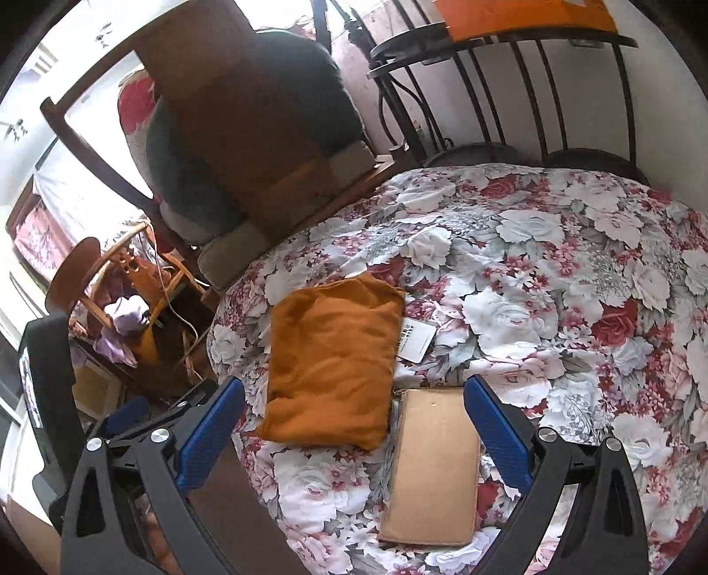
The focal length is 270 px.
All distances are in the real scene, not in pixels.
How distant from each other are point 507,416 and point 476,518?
0.188 metres

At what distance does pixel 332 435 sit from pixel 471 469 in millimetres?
137

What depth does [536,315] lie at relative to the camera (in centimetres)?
26.9

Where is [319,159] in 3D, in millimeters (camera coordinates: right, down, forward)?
(-70, -274, 480)

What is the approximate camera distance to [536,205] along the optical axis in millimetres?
339

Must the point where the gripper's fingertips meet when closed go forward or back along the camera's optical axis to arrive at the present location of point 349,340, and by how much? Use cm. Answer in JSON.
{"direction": "forward", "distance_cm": 16.5}

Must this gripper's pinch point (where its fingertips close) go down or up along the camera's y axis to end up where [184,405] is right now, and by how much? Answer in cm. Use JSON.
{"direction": "down", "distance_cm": 2.7}

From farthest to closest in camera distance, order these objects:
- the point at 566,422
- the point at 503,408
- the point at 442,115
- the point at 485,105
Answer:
the point at 442,115 → the point at 485,105 → the point at 566,422 → the point at 503,408

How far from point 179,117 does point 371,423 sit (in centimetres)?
50.6

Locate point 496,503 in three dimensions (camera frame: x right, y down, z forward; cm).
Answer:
(12.8, 18.5, 17.1)

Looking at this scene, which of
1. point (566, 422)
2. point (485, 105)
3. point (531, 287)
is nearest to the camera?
point (566, 422)

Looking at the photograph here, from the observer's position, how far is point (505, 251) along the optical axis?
1.026ft

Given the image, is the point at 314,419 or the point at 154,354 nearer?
the point at 314,419

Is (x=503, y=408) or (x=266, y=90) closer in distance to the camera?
(x=503, y=408)

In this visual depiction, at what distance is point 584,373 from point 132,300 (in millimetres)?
1104

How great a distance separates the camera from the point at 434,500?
18.9 centimetres

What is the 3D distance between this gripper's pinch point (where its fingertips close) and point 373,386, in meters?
0.140

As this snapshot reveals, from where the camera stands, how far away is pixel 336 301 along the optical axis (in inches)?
13.40

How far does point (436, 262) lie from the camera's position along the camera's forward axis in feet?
1.177

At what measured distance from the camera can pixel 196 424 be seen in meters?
0.074

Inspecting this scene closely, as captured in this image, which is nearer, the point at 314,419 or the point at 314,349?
the point at 314,419

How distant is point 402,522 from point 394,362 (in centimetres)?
17.4

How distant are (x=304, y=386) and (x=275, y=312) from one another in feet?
0.365

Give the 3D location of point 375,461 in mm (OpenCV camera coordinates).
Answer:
(20, 161, 238)

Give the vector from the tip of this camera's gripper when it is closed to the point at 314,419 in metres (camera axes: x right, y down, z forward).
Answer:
(-0.043, 0.085, 0.127)

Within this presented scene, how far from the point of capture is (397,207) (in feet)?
1.579

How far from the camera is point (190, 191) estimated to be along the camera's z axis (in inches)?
15.61
